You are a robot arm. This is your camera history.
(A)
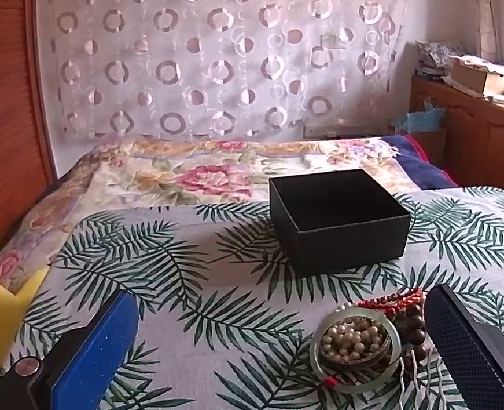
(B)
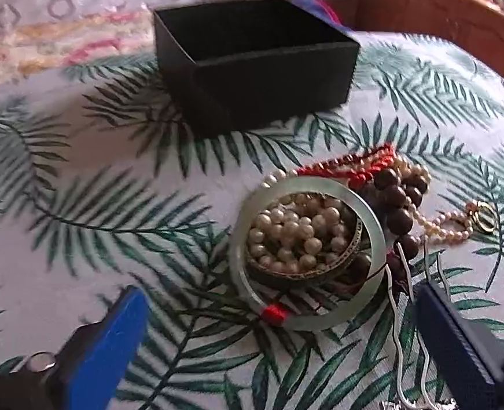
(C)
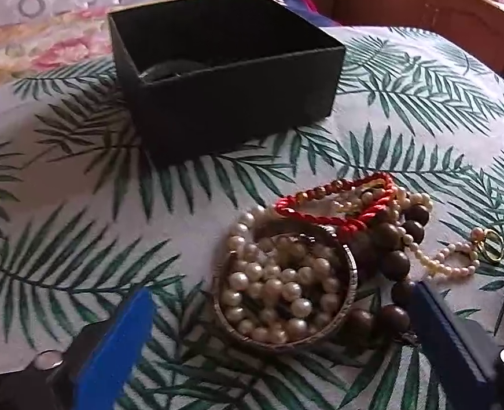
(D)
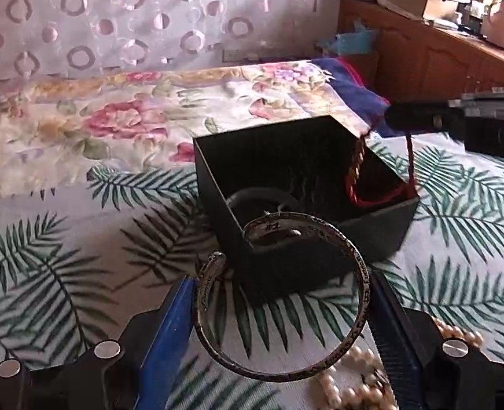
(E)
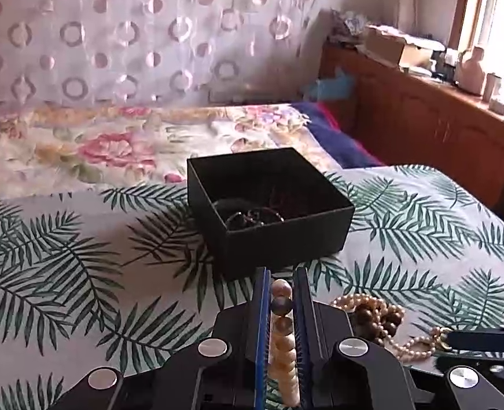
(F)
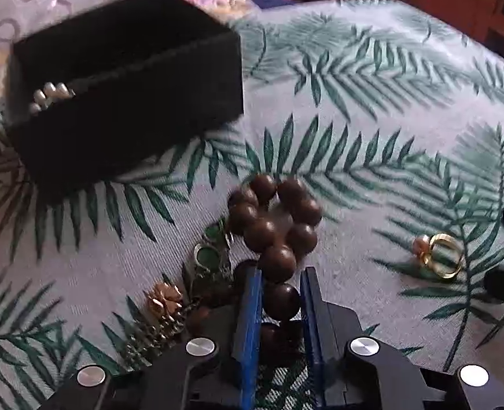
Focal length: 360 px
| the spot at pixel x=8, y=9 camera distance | 1.34 meters |
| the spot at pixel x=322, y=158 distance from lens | 0.19 meters |
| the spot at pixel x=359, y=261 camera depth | 0.15 meters |
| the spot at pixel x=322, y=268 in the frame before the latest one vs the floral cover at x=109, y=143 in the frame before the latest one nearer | the spot at pixel x=322, y=268 in the frame before the latest one |
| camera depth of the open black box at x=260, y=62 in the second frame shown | 0.21 meters |
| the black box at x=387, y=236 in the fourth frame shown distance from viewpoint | 0.24 meters |
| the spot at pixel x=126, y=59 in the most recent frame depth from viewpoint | 0.25 meters |
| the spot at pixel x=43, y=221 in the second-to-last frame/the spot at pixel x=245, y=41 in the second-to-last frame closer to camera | the spot at pixel x=43, y=221 in the second-to-last frame |
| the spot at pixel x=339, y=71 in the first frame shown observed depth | 2.09 meters |
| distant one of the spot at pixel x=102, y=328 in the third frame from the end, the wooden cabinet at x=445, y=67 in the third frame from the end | the wooden cabinet at x=445, y=67 in the third frame from the end |
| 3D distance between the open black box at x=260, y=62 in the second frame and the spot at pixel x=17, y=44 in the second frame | 1.22 meters |
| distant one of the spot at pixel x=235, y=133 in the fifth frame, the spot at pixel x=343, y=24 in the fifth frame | the spot at pixel x=343, y=24 in the fifth frame |
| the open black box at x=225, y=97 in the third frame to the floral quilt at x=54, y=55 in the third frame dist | 0.98 meters |
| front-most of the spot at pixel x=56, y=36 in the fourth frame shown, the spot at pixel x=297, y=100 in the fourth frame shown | the spot at pixel x=297, y=100 in the fourth frame shown |
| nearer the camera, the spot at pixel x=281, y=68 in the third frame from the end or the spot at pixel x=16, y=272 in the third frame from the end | the spot at pixel x=16, y=272 in the third frame from the end |
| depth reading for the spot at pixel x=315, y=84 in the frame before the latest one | 1.89 meters |
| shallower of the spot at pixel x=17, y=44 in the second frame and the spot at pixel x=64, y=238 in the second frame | the spot at pixel x=64, y=238 in the second frame |
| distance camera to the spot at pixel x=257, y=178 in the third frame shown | 0.20 meters |
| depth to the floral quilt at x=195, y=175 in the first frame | 1.31 meters |
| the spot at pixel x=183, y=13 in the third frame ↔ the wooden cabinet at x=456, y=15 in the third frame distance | 1.33 meters |
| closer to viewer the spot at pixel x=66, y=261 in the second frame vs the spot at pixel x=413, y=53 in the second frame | the spot at pixel x=66, y=261 in the second frame |
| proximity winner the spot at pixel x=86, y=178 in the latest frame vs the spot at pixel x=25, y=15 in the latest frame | the spot at pixel x=86, y=178 in the latest frame |
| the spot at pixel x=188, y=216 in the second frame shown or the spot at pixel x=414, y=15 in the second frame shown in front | the spot at pixel x=188, y=216 in the second frame shown |
